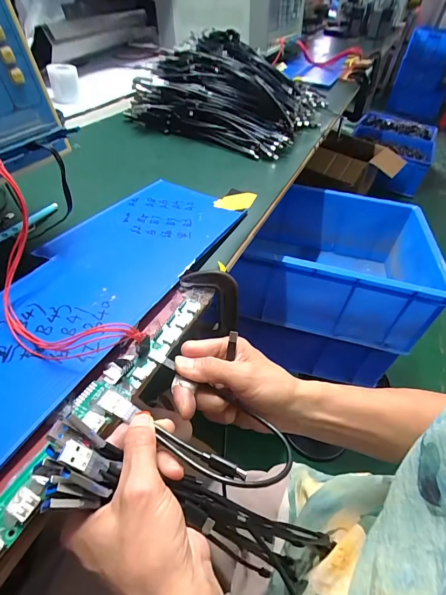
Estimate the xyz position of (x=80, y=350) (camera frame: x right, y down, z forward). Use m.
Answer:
(-0.111, 0.041, 0.255)

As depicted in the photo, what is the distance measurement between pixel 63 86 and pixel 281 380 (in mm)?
742

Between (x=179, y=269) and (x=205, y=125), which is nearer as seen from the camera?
(x=179, y=269)

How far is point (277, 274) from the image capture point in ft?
2.00

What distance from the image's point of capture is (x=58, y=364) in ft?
0.81

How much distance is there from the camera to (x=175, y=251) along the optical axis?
36.0 cm

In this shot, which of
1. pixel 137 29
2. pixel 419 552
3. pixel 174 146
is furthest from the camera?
pixel 137 29

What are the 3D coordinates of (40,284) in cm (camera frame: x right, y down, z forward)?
(-16.8, -1.2, 30.2)

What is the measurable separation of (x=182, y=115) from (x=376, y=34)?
233.0cm

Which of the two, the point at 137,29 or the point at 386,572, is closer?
the point at 386,572

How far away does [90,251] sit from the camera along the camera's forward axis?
34.3cm

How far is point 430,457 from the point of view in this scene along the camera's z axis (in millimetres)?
227

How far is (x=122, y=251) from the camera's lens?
0.35m

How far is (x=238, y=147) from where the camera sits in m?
0.59

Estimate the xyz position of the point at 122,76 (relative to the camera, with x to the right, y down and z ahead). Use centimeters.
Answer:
(-28.1, -61.7, 91.6)

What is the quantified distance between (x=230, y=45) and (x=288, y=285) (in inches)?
19.57

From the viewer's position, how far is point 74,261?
0.33m

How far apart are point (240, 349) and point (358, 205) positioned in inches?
30.63

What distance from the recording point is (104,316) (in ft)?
0.93

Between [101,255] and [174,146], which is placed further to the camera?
[174,146]

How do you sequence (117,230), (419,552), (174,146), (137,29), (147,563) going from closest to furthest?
(147,563) → (419,552) → (117,230) → (174,146) → (137,29)

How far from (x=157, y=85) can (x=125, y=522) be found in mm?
650

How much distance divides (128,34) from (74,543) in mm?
1499
